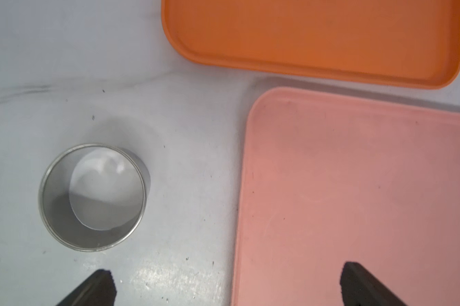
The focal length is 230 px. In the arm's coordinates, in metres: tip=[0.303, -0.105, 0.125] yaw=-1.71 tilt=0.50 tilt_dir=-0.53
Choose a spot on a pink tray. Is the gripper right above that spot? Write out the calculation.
Pink tray: pixel (354, 168)
Going straight down, the gripper lands at: (184, 205)
Gap right in the image ≈ 0.168 m
Gap up in the image ≈ 0.027 m
Image right, in the arm's axes = (cos(yaw), sin(yaw)) = (cos(-1.71), sin(-1.71)) = (-0.139, -0.990)
Image up, in the arm's axes = (-sin(yaw), cos(yaw)) = (0.990, -0.139)
Move = gap right × image right + gap up × image up = 0.168 × (-0.139, -0.990) + 0.027 × (0.990, -0.139) = (0.003, -0.170) m
New position = tip + move = (0.303, -0.105) + (0.003, -0.170) = (0.306, -0.275) m
Length of the move = √(0.003² + (-0.170)²) = 0.170 m
Lined up (within 0.02 m)? 0.170 ≥ 0.02, so no
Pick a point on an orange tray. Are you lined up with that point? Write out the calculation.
Orange tray: pixel (377, 30)
Going straight down, the gripper lands at: (184, 205)
Gap right in the image ≈ 0.190 m
Gap up in the image ≈ 0.155 m
Image right, in the arm's axes = (cos(yaw), sin(yaw)) = (cos(-1.71), sin(-1.71)) = (-0.139, -0.990)
Image up, in the arm's axes = (-sin(yaw), cos(yaw)) = (0.990, -0.139)
Move = gap right × image right + gap up × image up = 0.190 × (-0.139, -0.990) + 0.155 × (0.990, -0.139) = (0.127, -0.210) m
New position = tip + move = (0.303, -0.105) + (0.127, -0.210) = (0.430, -0.315) m
Length of the move = √(0.127² + (-0.210)²) = 0.245 m
Lined up (within 0.02 m)? 0.245 ≥ 0.02, so no
